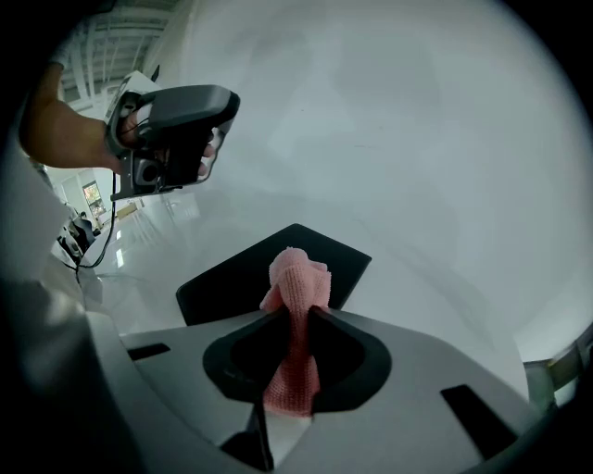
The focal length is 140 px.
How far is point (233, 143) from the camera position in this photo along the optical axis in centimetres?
41.3

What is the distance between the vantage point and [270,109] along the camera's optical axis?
30.4 centimetres

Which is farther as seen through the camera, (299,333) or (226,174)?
(226,174)

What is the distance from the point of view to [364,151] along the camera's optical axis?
27.1 centimetres

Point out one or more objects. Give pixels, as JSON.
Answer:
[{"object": "small pink woven cloth", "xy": [299, 277]}]

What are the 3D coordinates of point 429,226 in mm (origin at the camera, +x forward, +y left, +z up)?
(272, -324, 27)

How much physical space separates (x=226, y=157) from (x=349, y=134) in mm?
444

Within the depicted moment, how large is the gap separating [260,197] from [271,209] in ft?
0.264

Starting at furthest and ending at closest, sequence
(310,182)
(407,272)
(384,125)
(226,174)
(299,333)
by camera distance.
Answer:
(226,174)
(310,182)
(407,272)
(384,125)
(299,333)

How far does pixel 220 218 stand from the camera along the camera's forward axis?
37.4 cm

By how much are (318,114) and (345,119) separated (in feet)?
0.218

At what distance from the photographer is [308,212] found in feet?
1.310

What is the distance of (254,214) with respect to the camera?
391 mm

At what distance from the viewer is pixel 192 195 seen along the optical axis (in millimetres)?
484

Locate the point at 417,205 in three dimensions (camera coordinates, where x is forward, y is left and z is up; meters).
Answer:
(0.270, -0.281, 0.074)

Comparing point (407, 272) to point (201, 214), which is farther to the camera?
point (201, 214)

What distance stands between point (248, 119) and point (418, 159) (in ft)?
1.543

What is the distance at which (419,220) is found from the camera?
281mm
